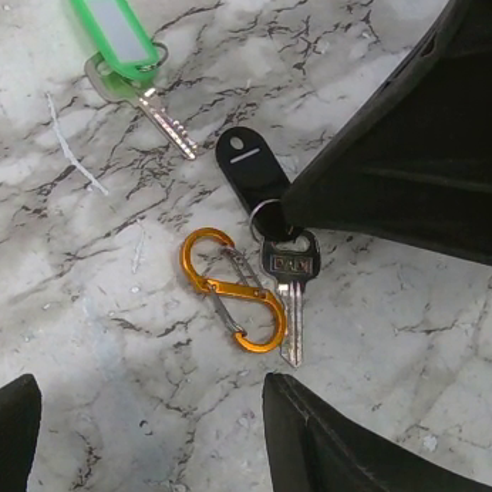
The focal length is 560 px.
If you kept only the pixel columns with index above width / 2, would the green-tagged key at (x=111, y=24) still be visible? No.
Which side should I shove the silver key at (x=111, y=86) from, left or right, so it slides out of the frame across the more distant side edge? Left.
